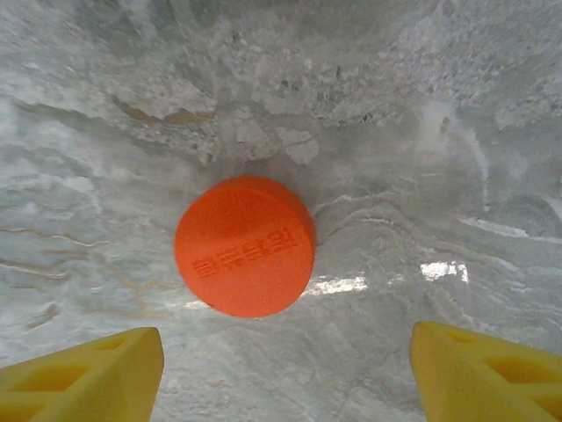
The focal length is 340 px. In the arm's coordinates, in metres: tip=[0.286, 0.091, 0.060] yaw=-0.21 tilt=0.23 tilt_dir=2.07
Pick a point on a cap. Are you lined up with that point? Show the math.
Cap: pixel (244, 245)
Where the gripper would land: (297, 289)
Error right in the picture ~ -0.019 m
Error up in the picture ~ 0.015 m
Picture right, in the arm's axes = (cos(yaw), sin(yaw)) = (cos(-0.21), sin(-0.21)) = (0.978, -0.208)
Picture up, in the arm's axes = (-sin(yaw), cos(yaw)) = (0.208, 0.978)
Move = error right * picture right + error up * picture up = -0.019 * (0.978, -0.208) + 0.015 * (0.208, 0.978) = (-0.015, 0.019) m
Goal = tip + move = (0.286, 0.091) + (-0.015, 0.019) = (0.271, 0.110) m
Length of the move = sqrt((-0.015)**2 + 0.019**2) = 0.024 m
Lined up (within 0.02 m)? 0.024 >= 0.02, so no
